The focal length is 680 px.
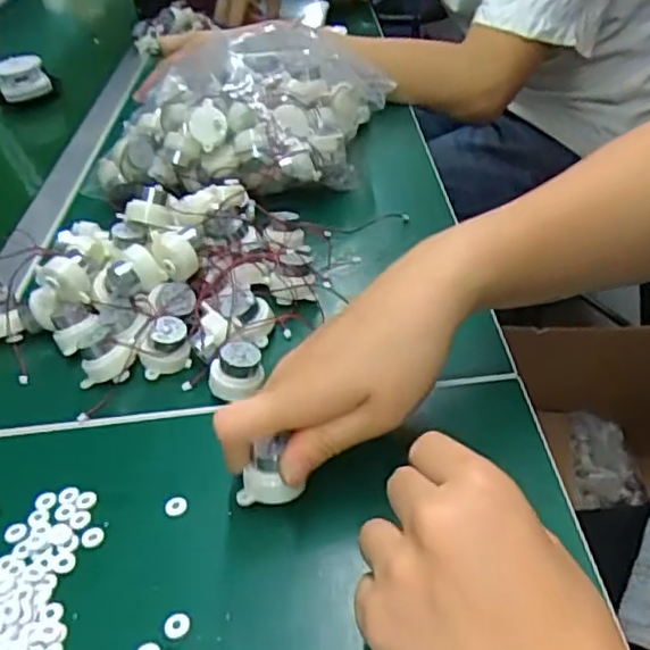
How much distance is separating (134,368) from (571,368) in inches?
28.54

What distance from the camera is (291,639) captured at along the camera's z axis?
29.3 centimetres

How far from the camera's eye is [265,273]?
0.49m

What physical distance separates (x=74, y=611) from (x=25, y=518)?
0.222ft

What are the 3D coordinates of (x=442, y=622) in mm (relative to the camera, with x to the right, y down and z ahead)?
(40, 101, 231)

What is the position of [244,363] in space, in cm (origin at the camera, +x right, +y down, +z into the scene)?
(-4.7, 2.2, 40.0)

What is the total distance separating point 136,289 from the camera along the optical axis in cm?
45.4

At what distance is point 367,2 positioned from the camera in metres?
1.10

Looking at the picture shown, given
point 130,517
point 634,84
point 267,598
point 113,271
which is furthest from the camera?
point 634,84

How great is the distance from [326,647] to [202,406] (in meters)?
0.17

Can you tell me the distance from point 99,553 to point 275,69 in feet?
1.40

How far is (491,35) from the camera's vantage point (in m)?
0.72

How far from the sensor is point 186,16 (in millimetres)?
1010

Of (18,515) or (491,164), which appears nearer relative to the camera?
(18,515)

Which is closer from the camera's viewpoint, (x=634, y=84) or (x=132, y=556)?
(x=132, y=556)

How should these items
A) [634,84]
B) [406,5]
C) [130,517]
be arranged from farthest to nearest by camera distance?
[406,5]
[634,84]
[130,517]

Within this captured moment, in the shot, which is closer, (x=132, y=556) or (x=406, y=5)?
(x=132, y=556)

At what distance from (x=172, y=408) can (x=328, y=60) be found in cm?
38.9

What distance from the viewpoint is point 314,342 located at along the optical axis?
1.133 feet

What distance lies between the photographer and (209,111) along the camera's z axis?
0.57 metres

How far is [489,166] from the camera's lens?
960 mm

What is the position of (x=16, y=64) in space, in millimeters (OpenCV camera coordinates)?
(-398, -337, 883)
